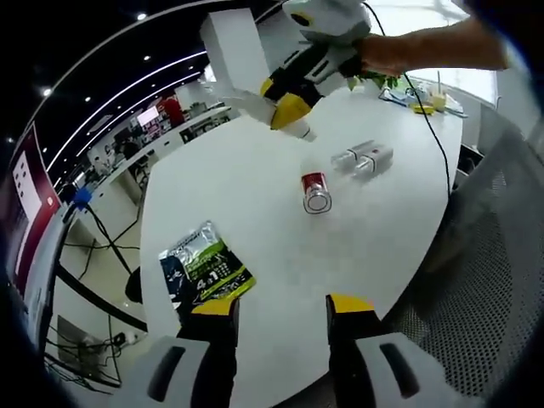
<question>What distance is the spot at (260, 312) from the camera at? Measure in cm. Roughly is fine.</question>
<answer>The spot at (260, 312) sits about 17 centimeters away.</answer>
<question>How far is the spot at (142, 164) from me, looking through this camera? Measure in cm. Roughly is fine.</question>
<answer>Around 329 centimeters.</answer>
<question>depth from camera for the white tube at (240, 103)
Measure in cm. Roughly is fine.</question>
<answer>Around 14 centimeters.</answer>
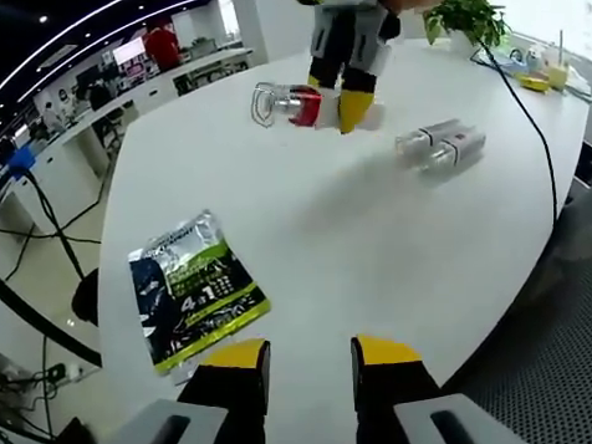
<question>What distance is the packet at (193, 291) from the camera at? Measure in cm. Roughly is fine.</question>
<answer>The packet at (193, 291) sits about 22 centimeters away.</answer>
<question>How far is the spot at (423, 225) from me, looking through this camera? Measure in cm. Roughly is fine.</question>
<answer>Around 23 centimeters.</answer>
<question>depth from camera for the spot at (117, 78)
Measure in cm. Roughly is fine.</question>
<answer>Around 356 centimeters.</answer>
